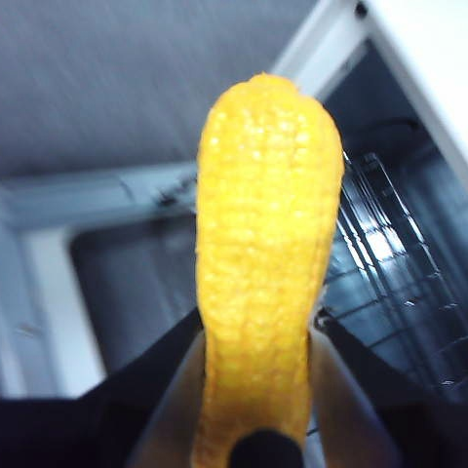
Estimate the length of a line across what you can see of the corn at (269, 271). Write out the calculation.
Real span ≈ 3.2 cm
Opposite edges: (196, 270), (324, 273)
Span in the image = √((324 - 196)² + (273 - 270)²) = 128 px
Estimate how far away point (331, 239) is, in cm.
11.1
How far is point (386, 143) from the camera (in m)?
0.377
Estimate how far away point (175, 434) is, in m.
0.093
